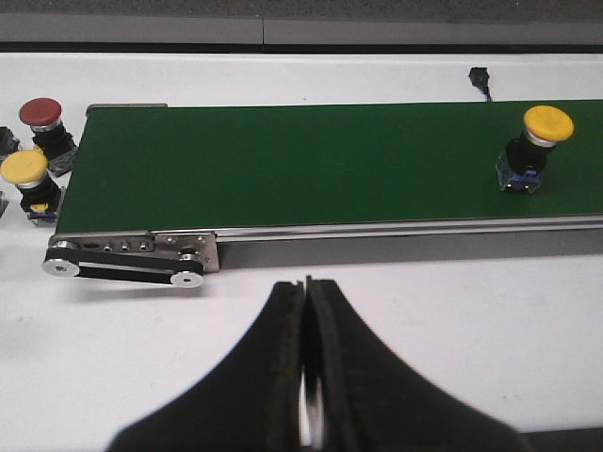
If someone blew on the yellow button at (x=549, y=122) from the side facing away from the middle of the photo, which way would it drift in the image, right or left?
left
Suppose the image is cut down the middle and the two halves trade places. Would the red button at (x=40, y=112) then sit in the left-hand half?
no
To give the red button at (x=40, y=112) more sideways clearance from the yellow button at (x=549, y=122), which way should the red button at (x=40, y=112) be slid in the image, left or right?
left
